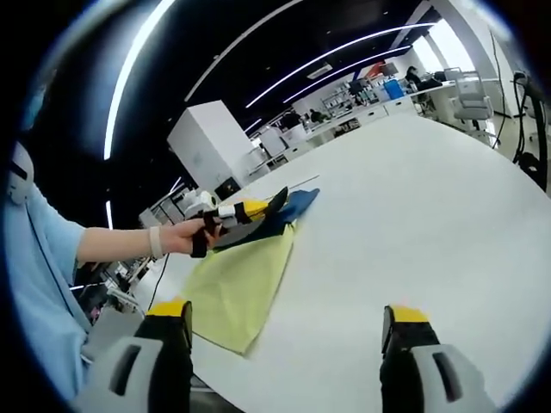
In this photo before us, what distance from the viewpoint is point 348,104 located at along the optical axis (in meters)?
4.788

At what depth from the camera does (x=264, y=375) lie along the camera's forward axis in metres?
0.127

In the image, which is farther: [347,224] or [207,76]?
[207,76]

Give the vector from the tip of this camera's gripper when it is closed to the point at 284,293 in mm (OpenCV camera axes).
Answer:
(-12, 36, 88)

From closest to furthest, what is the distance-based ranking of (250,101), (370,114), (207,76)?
(370,114) < (207,76) < (250,101)

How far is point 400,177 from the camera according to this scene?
0.266m

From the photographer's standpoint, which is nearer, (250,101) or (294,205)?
(294,205)

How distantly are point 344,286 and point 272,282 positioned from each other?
11.0cm

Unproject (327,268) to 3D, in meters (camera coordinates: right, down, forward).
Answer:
(0.052, 0.057, 0.212)

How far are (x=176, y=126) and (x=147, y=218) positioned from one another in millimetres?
3637

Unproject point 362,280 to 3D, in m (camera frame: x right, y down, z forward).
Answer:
(0.079, 0.060, 0.165)

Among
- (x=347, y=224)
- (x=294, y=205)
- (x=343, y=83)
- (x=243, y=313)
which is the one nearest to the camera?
(x=243, y=313)

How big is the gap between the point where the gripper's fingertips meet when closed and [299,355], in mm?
67

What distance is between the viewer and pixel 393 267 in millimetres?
154

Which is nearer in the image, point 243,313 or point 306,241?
point 243,313

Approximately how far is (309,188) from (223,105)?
3654 millimetres

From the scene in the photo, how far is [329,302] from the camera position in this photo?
168 mm

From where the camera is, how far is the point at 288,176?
0.787 meters

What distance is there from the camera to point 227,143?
2.879 metres

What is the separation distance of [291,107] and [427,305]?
23.242 ft

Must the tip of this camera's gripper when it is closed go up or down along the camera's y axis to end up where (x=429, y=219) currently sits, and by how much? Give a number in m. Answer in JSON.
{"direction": "up", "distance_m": 0.057}

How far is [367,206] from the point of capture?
0.870 ft

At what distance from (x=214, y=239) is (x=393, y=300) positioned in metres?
0.307

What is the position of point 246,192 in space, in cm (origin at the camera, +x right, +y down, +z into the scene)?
(-24.3, -18.6, 112.4)

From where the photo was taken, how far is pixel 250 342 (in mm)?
173

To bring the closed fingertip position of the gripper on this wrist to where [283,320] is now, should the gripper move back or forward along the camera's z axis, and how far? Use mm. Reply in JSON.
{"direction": "forward", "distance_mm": 52}

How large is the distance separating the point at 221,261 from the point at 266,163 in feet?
8.026
